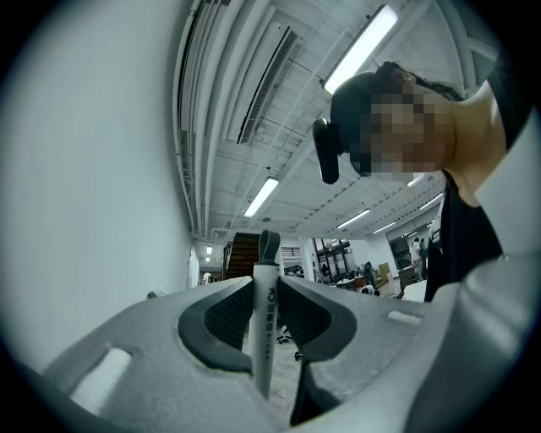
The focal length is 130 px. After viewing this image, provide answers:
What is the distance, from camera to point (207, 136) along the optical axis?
1.326 metres

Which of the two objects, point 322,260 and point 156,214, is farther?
point 322,260

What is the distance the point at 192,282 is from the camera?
13.291ft

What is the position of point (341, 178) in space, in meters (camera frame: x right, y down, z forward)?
(1.559, -0.754, 2.437)

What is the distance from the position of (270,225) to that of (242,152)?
2551 millimetres

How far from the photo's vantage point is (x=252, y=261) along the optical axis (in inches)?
192.40

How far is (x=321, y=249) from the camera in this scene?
4.964 metres

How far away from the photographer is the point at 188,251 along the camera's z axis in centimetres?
351.9

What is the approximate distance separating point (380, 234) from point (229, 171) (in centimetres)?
665.7

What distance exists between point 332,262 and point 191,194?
5.612 meters

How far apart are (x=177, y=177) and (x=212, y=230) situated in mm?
1918

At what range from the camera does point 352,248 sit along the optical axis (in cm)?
509.5

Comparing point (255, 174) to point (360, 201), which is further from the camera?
point (360, 201)

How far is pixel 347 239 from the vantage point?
461.1 cm

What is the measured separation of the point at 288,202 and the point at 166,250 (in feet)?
8.654

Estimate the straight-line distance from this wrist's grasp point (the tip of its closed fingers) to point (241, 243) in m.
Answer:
4.395

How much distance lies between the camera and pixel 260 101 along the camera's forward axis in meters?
1.049

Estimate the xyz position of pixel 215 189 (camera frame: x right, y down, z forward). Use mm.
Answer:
(-1003, -500, 2385)

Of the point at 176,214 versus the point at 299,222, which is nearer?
the point at 176,214

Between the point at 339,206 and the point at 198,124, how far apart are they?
12.175ft

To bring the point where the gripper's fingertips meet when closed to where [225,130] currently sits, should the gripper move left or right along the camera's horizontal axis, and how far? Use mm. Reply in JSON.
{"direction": "left", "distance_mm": 465}

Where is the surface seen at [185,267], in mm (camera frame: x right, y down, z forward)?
(-2250, 1470, 3038)

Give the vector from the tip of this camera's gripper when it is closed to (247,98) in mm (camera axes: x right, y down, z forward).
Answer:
(-201, -1180, 873)

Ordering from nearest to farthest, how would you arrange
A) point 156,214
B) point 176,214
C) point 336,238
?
point 156,214 < point 176,214 < point 336,238

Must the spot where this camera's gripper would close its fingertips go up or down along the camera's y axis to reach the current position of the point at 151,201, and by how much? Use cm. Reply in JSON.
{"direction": "up", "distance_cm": 18.2}

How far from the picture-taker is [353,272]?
481.8 centimetres

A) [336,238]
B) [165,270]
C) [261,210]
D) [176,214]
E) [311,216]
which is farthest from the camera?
[336,238]
